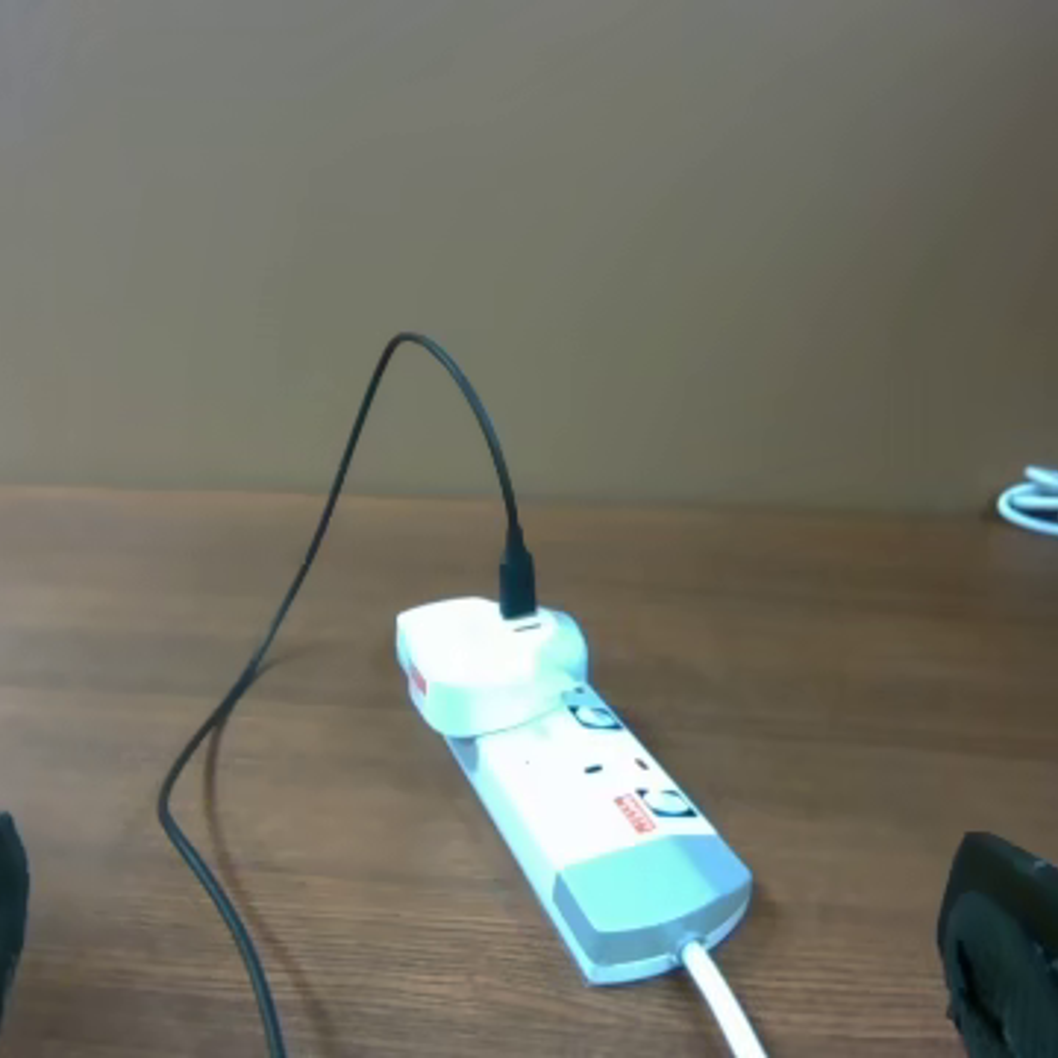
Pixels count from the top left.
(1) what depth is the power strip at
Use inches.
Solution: 13.3 inches
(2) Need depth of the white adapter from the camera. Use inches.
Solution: 14.5 inches
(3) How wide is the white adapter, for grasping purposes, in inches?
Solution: 2.6 inches
